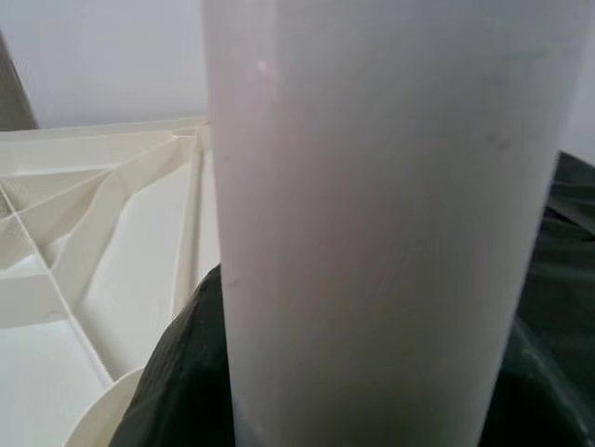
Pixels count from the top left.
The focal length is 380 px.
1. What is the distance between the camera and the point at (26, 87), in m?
0.430 metres.
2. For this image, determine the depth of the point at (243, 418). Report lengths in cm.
6.0 centimetres.
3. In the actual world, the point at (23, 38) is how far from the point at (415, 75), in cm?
50.7 centimetres.
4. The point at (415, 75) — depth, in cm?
4.2 centimetres.
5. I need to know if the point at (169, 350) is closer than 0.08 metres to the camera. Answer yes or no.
Yes.
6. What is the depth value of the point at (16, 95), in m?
0.428 metres.
